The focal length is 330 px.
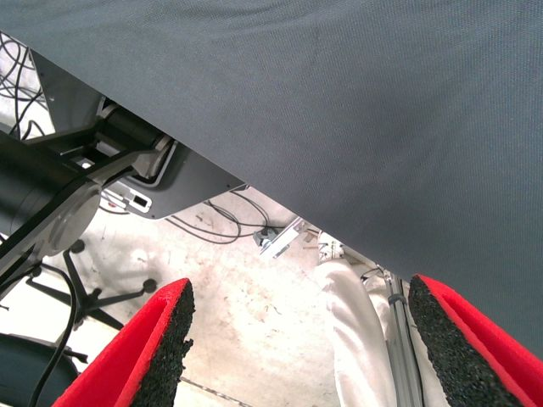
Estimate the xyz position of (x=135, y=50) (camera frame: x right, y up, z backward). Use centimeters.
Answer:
(-7.3, 8.4, -17.1)

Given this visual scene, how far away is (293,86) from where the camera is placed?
0.559 ft

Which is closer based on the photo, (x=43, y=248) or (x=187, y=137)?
(x=187, y=137)

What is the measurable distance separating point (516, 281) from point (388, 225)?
98mm

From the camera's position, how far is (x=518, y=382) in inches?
2.53

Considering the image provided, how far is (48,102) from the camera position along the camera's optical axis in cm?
83.2

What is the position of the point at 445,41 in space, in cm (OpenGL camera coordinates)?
(7.9, 7.7, -14.8)

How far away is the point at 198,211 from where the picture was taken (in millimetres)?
1403

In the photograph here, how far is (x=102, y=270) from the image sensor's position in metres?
1.731

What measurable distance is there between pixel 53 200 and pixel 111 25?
33.3 cm

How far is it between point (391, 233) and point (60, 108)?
93.2 centimetres

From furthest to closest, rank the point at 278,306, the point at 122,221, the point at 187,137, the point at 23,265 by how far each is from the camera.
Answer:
the point at 278,306 > the point at 122,221 > the point at 23,265 > the point at 187,137

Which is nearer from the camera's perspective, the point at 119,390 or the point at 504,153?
the point at 119,390

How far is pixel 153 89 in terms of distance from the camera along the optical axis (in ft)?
0.596

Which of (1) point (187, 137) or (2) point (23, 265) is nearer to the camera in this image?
(1) point (187, 137)

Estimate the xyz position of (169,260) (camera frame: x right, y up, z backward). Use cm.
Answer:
(-50.8, -25.0, -160.5)

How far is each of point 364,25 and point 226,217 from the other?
1272 millimetres

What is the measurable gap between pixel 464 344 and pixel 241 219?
1327mm

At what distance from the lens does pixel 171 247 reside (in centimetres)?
155.0

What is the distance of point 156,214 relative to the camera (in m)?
0.983

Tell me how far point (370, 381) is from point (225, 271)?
35.53 inches

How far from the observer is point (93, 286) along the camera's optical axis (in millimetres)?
1811

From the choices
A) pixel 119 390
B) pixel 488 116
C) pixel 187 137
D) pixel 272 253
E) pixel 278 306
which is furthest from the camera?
pixel 278 306
